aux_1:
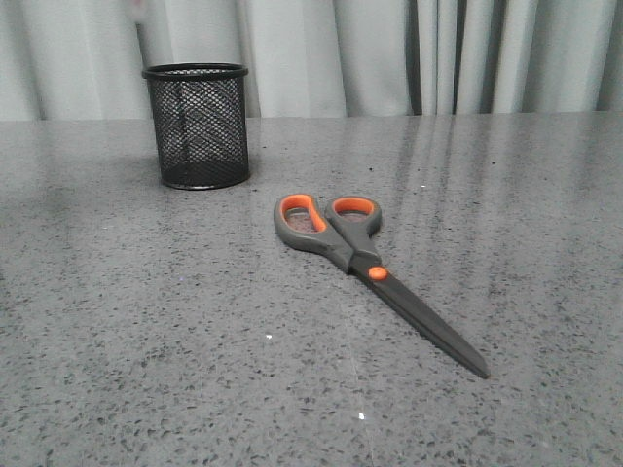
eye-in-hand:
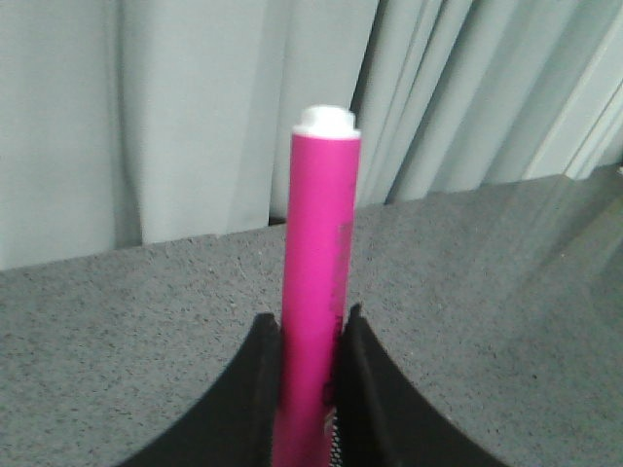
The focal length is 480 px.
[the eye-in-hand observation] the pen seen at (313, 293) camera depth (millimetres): 95
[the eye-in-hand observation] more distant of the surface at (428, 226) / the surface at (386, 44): surface at (428, 226)
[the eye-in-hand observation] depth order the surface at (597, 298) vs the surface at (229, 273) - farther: surface at (597, 298)
